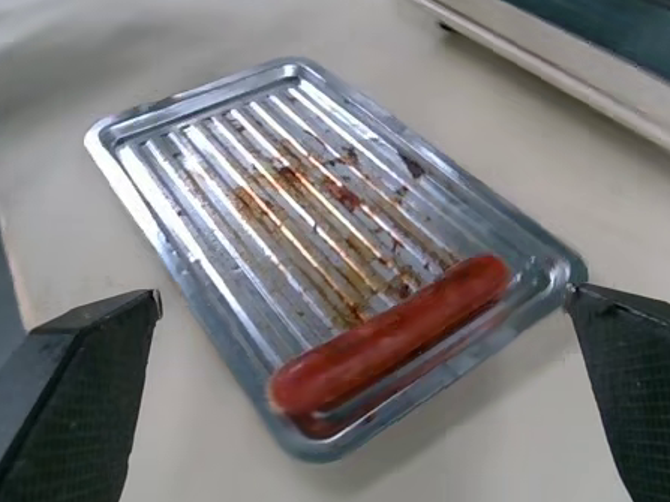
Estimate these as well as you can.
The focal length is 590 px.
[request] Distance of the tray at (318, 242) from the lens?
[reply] About 26.1 centimetres
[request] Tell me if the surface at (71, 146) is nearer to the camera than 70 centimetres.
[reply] Yep
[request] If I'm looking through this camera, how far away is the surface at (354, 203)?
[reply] About 27.7 centimetres
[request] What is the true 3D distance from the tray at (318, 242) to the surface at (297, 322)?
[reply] About 4.6 centimetres
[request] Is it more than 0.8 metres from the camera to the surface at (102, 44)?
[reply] Nope
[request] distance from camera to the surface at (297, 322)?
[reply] About 22.8 centimetres
